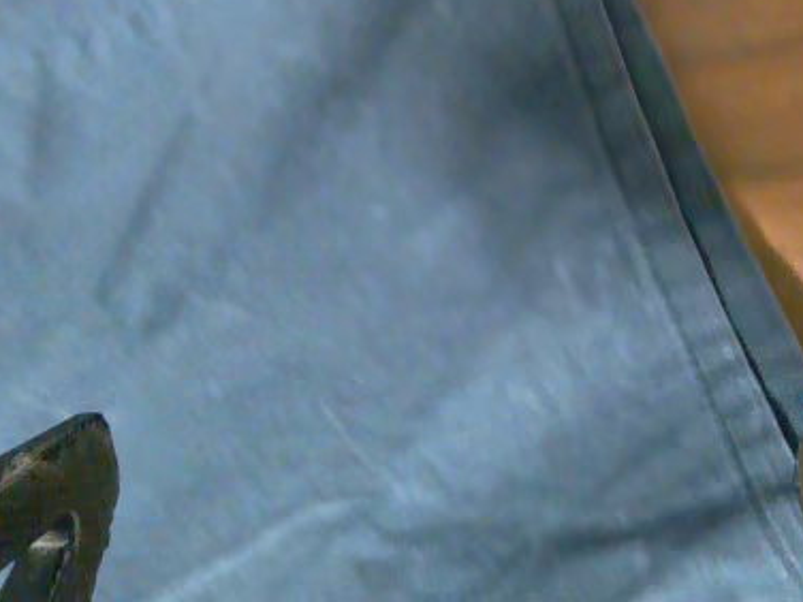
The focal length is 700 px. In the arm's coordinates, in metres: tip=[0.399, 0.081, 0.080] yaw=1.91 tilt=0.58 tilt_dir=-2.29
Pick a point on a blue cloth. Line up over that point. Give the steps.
Blue cloth: at (240, 173)
Going straight down, the gripper lands at: (555, 373)
Error right in the image ≈ -0.093 m
Error up in the image ≈ 0.054 m
Image right, in the arm's axes = (cos(yaw), sin(yaw)) = (cos(1.91), sin(1.91)) = (-0.333, 0.943)
Image up, in the arm's axes = (-sin(yaw), cos(yaw)) = (-0.943, -0.333)
Move = error right × image right + error up × image up = -0.093 × (-0.333, 0.943) + 0.054 × (-0.943, -0.333) = (-0.020, -0.106) m
New position = tip + move = (0.399, 0.081) + (-0.020, -0.106) = (0.379, -0.025) m
Length of the move = √((-0.020)² + (-0.106)²) = 0.108 m
Lined up before moving (within 0.02 m)? 0.108 ≥ 0.02, so no
